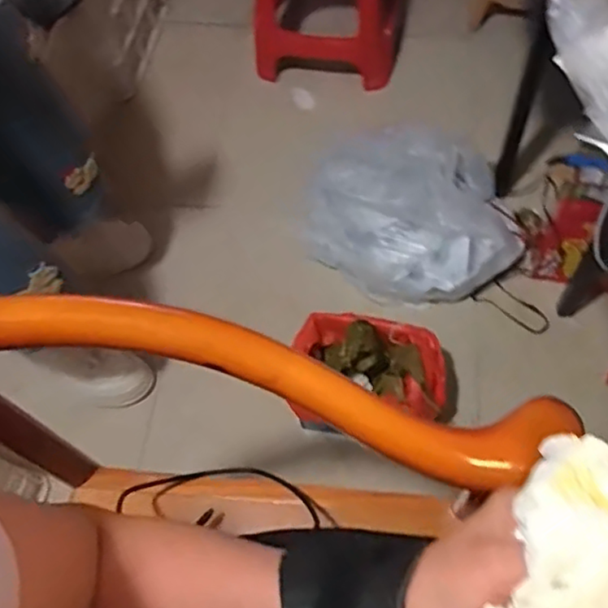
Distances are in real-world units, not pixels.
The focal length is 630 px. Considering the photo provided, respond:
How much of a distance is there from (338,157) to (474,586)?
103.0 cm

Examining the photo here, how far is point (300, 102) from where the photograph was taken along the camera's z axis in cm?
156.1

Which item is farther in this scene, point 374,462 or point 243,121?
point 243,121

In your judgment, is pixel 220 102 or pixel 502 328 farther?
pixel 220 102

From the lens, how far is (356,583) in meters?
0.321

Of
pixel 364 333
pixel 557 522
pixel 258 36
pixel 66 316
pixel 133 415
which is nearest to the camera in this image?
pixel 557 522

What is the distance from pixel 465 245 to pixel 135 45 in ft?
3.097

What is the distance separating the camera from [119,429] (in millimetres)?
1157

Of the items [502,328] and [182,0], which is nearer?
[502,328]

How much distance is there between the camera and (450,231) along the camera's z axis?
3.942 ft

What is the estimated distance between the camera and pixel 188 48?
5.302ft

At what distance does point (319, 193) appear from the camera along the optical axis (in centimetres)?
125.7

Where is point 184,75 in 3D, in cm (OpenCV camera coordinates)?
(-29.5, -57.9, 161.4)

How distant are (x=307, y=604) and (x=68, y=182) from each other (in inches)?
31.13

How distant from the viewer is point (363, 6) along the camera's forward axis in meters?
1.350

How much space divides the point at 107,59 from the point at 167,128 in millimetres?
242

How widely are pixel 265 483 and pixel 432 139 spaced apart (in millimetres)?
843

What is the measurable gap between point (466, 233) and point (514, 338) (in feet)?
0.749

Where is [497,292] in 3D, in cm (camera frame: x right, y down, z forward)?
(39.8, -2.5, 125.1)

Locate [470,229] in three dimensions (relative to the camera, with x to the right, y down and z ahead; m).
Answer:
(0.332, -0.148, 1.213)

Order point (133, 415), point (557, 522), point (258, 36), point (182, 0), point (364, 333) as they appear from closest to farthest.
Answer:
point (557, 522) → point (364, 333) → point (133, 415) → point (258, 36) → point (182, 0)

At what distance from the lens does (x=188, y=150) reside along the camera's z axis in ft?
5.306

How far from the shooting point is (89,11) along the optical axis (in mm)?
1276
